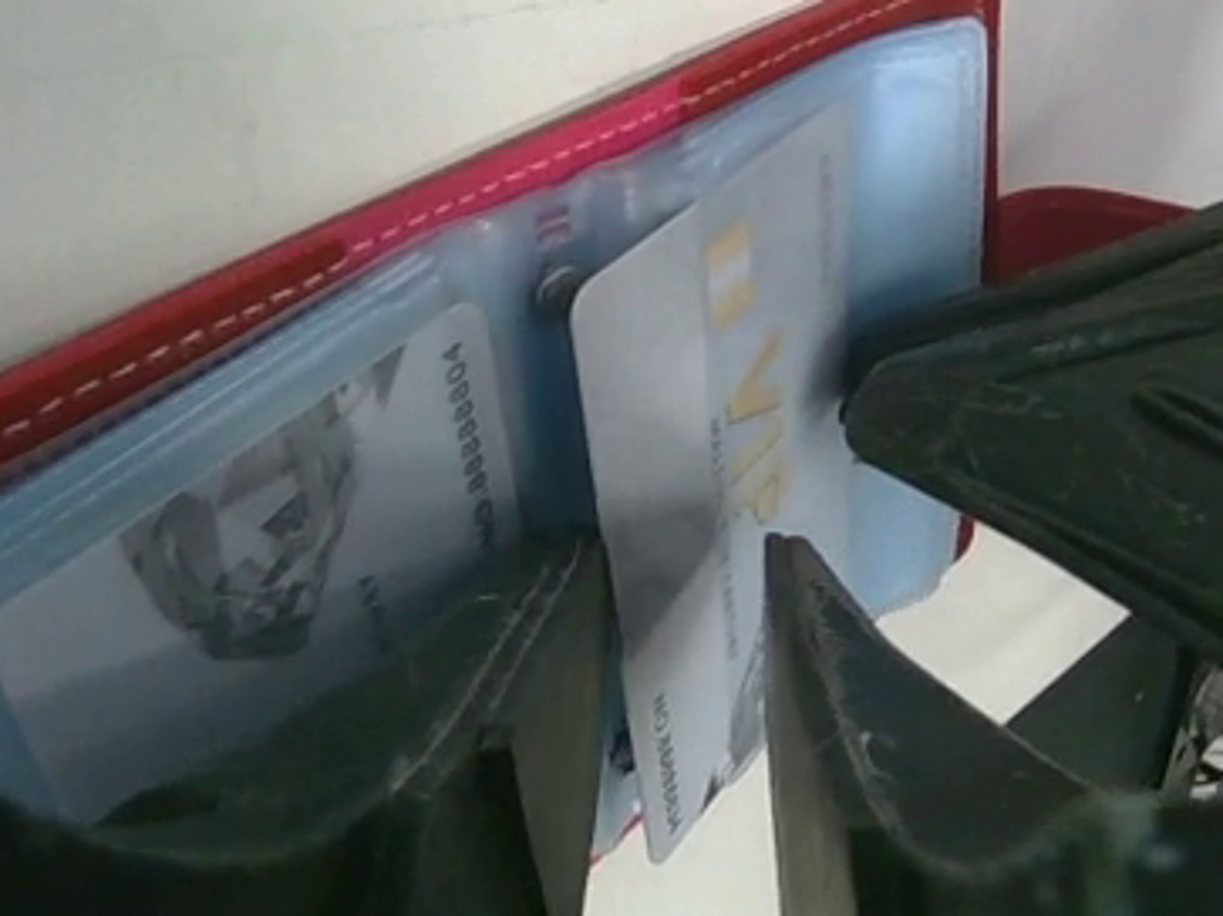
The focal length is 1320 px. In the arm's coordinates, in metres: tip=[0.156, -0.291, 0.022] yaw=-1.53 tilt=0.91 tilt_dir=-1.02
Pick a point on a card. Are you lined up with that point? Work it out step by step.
Card: at (709, 331)
Spot straight below the gripper: (641, 527)
Offset right in the picture ≈ 0.011 m
Offset up in the picture ≈ 0.022 m
Picture right, in the arm's axes = (cos(yaw), sin(yaw)) = (cos(-1.53), sin(-1.53)) = (0.041, -0.999)
Picture up, in the arm's axes = (-sin(yaw), cos(yaw)) = (0.999, 0.041)
Move = offset right × picture right + offset up × picture up = 0.011 × (0.041, -0.999) + 0.022 × (0.999, 0.041) = (0.022, -0.010) m
Target = tip + move = (0.156, -0.291) + (0.022, -0.010) = (0.178, -0.301) m
Length of the move = √(0.022² + (-0.010)²) = 0.024 m
Lined up (within 0.02 m)? 0.024 ≥ 0.02, so no
